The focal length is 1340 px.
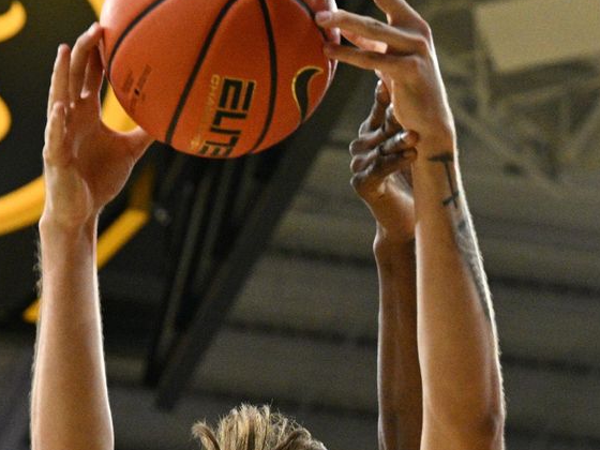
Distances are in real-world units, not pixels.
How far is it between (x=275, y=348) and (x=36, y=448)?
1123cm

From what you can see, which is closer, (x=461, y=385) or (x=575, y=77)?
(x=461, y=385)

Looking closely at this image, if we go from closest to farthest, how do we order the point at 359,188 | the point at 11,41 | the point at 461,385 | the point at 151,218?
the point at 461,385
the point at 359,188
the point at 11,41
the point at 151,218

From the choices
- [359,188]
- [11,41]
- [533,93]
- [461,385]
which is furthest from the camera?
[533,93]

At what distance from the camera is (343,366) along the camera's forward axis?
45.3ft

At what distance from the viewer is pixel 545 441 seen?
14736 mm

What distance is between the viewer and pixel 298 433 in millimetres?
2511

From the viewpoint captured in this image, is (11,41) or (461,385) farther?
(11,41)

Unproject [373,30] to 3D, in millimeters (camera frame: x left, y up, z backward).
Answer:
(-109, 289, -1990)

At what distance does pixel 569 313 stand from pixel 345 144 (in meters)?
3.58

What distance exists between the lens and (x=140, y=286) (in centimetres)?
660

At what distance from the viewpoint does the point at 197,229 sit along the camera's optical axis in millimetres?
6247

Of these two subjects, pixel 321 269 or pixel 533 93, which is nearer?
pixel 533 93

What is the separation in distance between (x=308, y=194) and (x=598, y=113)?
3.23 m

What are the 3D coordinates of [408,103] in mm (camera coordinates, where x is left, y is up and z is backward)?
(-163, 183, -2012)

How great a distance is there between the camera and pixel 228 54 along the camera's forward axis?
242 cm

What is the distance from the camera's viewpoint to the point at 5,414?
14108 mm

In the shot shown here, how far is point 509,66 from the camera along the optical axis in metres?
7.93

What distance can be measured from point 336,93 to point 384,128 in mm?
2210

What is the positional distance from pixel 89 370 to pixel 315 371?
11552 mm

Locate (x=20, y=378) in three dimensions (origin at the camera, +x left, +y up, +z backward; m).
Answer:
(2.89, -1.59, -13.82)

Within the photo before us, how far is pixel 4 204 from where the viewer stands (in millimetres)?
5322

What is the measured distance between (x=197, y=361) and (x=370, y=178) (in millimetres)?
4249
